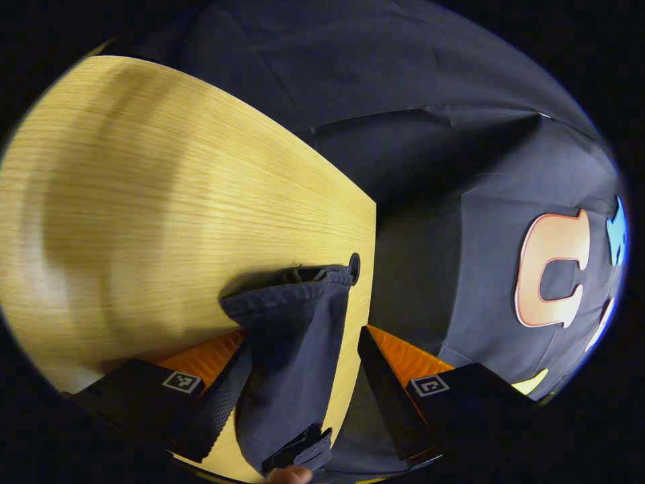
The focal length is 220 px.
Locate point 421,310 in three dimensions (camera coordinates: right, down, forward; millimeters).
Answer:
(217, 170, 414)

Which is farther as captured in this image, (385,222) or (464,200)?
(385,222)

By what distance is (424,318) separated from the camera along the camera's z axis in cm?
40.8

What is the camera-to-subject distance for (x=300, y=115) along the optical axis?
1.428 feet

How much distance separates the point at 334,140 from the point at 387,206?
23.2 cm

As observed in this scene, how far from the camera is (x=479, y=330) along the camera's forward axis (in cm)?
34.0

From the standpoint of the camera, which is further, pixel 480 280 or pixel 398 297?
pixel 398 297

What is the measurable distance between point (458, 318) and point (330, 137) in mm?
573

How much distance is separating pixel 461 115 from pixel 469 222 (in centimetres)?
26.9

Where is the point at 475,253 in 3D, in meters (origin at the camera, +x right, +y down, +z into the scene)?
(0.306, 0.026, 0.353)

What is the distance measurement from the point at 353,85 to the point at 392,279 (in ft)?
1.596

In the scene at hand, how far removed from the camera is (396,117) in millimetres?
388

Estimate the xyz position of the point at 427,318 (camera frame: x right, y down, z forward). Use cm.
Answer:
(23.1, 19.0, 40.4)

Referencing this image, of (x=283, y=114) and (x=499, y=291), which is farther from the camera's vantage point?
(x=283, y=114)

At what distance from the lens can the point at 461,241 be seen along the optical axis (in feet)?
1.206

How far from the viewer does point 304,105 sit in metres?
0.403

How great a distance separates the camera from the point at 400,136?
41.5cm

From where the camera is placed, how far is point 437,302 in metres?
0.395

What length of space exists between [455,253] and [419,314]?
169 millimetres

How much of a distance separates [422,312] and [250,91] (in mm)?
703

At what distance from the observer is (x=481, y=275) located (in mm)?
347
